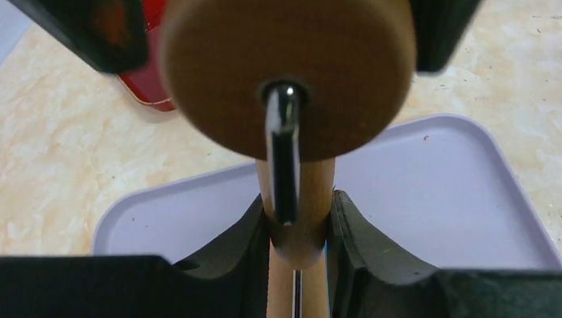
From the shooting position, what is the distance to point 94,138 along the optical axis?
0.349 meters

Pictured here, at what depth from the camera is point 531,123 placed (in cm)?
24.3

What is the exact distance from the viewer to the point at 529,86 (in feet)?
0.846

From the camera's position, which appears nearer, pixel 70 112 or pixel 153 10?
pixel 70 112

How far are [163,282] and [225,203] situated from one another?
24.4 centimetres

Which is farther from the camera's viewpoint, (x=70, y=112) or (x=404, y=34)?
(x=70, y=112)

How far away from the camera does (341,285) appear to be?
0.101 metres

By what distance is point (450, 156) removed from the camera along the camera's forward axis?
24.6 centimetres

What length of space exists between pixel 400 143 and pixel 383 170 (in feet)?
0.087

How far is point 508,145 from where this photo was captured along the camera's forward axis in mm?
240

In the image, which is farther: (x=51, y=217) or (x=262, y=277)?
(x=51, y=217)

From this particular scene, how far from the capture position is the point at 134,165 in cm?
32.0

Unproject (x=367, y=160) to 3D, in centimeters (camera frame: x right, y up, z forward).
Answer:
(6.7, -0.1, 26.2)

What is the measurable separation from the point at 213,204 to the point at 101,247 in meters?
0.093

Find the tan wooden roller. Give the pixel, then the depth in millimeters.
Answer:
[287,51], 51 millimeters

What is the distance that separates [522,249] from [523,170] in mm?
57

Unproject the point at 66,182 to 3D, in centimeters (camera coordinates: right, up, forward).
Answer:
(-19.7, -2.1, 33.0)

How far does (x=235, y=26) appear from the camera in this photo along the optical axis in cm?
4.9
